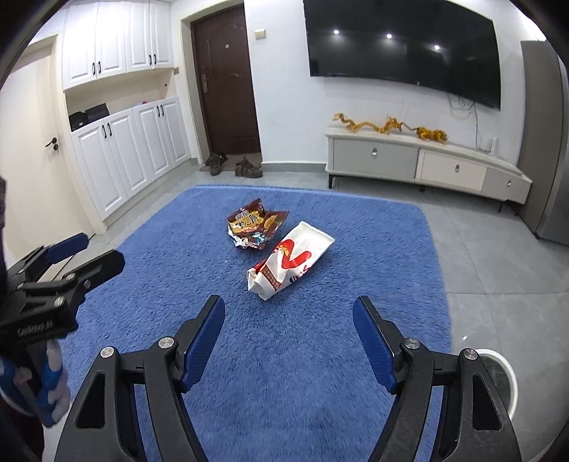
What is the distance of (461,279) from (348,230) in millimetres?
834

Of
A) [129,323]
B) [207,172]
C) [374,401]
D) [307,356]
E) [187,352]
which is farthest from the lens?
[207,172]

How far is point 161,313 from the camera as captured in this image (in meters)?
0.250

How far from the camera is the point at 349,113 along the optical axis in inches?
54.64

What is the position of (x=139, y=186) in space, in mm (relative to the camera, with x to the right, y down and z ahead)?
(-1476, -562, 1765)

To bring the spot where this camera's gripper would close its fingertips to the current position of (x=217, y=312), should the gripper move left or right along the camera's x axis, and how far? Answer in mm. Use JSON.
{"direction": "left", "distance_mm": 35}

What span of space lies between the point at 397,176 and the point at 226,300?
1450mm

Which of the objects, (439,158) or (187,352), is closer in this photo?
(187,352)

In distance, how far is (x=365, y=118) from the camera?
54.10 inches

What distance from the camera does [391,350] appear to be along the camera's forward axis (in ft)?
0.227

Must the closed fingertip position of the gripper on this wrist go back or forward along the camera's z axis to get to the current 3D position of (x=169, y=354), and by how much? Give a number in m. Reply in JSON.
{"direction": "back", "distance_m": 0.066}

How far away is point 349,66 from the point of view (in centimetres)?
111.5

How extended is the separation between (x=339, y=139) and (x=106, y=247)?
1.873 meters

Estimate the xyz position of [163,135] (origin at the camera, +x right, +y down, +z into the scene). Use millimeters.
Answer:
(-1377, -1181, 1918)

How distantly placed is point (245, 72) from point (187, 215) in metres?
2.272

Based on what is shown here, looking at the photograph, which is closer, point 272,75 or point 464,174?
point 464,174

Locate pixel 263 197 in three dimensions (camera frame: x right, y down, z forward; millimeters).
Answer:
(-55, -100, 475)

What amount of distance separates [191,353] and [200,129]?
9.380 ft

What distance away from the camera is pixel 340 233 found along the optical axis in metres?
0.356

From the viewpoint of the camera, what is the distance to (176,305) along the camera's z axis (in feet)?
0.858

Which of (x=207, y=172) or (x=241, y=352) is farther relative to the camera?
(x=207, y=172)

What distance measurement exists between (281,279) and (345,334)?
9.9 cm

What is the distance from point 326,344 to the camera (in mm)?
211

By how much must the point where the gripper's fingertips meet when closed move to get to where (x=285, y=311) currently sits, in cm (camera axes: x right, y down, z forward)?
(-0.5, 4.4, 11.9)

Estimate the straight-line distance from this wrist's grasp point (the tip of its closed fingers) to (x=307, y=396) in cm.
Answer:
11.5

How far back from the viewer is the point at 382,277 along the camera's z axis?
27.3cm

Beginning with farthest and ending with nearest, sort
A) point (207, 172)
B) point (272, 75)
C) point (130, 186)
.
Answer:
point (207, 172)
point (130, 186)
point (272, 75)
